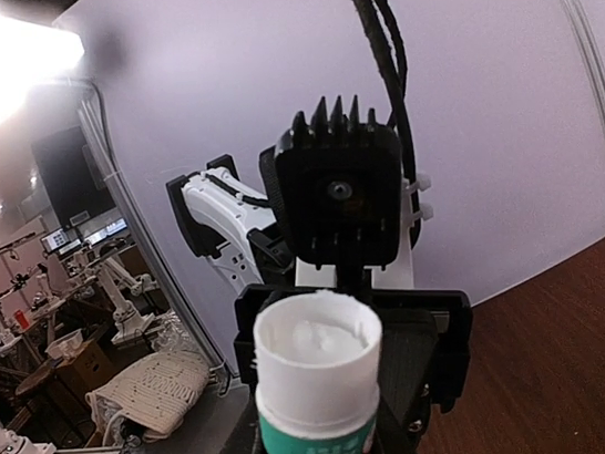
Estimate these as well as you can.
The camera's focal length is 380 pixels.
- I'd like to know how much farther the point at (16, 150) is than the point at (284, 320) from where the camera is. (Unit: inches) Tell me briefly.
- About 119.5 inches.
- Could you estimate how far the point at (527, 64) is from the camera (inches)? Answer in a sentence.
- It's roughly 23.5 inches from the lens.
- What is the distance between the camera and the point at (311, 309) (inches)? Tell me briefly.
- Depth: 2.5 inches.
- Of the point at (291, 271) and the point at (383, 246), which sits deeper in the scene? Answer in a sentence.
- The farther one is the point at (291, 271).
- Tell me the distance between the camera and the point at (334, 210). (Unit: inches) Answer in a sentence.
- It's about 4.3 inches away.
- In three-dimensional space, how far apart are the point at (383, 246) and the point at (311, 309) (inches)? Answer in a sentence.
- It comes to 2.2 inches.
